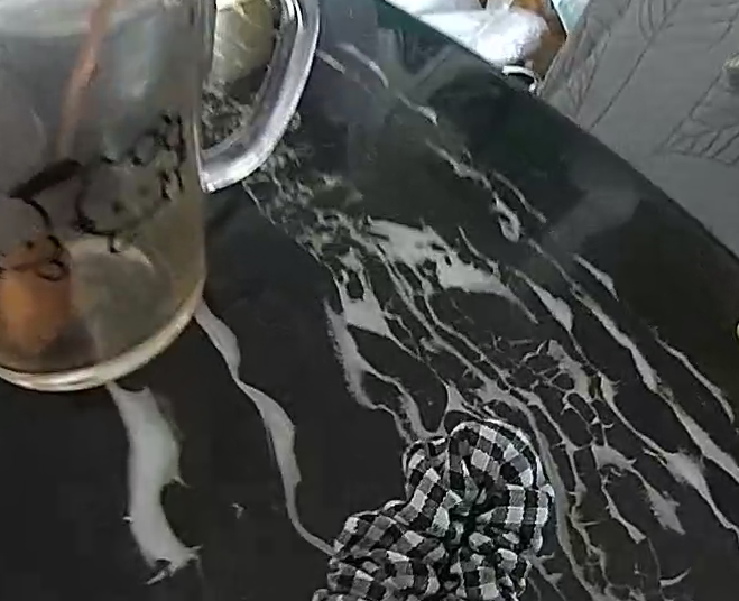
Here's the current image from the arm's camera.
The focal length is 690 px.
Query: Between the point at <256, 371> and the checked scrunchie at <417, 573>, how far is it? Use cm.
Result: ~7.7 centimeters
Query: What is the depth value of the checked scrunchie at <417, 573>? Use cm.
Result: ~11.7 centimeters
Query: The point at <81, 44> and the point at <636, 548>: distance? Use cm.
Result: ~15.7 centimeters
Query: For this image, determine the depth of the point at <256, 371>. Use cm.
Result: ~17.7 centimeters
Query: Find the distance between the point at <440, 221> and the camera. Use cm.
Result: ~22.4 centimeters
